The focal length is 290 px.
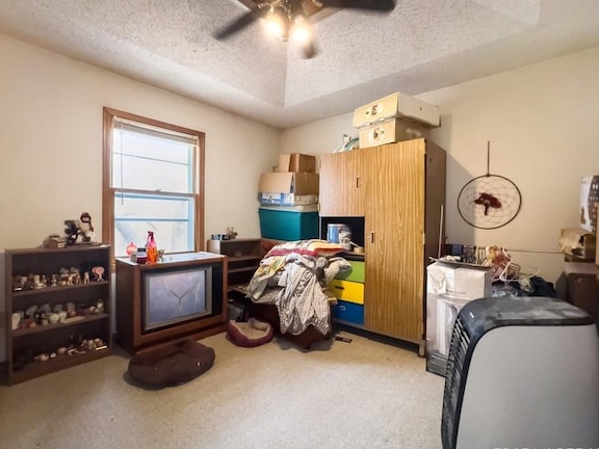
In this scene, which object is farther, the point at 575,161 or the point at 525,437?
the point at 575,161

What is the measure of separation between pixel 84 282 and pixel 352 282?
2.30m

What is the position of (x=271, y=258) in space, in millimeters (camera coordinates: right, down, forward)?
(-278, 332, 2834)

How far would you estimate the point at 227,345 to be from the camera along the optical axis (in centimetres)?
256

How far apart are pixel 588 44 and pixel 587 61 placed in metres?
0.12

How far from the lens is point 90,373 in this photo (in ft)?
6.63

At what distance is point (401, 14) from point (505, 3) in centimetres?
61

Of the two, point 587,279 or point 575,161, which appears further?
point 575,161

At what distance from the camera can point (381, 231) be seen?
2651 mm

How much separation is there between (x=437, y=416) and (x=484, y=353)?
1081 millimetres

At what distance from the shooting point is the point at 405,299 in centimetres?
252

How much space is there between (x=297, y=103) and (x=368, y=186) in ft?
4.38

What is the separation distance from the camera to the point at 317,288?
251 cm

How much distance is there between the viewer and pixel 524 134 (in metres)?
2.56

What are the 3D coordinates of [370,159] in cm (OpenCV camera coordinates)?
(65, -60, 271)

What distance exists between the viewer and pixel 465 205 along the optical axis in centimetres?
284

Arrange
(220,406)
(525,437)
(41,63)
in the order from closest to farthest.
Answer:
1. (525,437)
2. (220,406)
3. (41,63)

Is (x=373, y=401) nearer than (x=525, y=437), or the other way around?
(x=525, y=437)

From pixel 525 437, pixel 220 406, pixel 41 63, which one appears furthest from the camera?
pixel 41 63

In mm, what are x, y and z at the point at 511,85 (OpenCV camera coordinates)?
(1839, -1212, 2606)

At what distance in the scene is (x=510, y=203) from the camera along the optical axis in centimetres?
264

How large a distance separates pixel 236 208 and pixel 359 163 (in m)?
1.69

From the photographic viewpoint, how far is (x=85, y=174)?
95.8 inches
